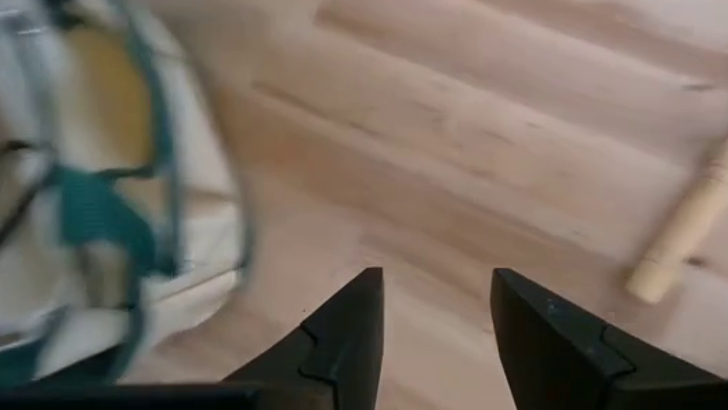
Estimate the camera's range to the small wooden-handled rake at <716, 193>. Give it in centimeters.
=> 21.5 centimeters
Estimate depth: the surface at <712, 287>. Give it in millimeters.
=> 218 millimeters
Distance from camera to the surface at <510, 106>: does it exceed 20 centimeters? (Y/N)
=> Y
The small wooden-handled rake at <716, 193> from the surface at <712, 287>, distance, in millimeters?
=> 49 millimeters
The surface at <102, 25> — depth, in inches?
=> 7.0 inches
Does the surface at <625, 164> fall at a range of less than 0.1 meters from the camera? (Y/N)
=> N
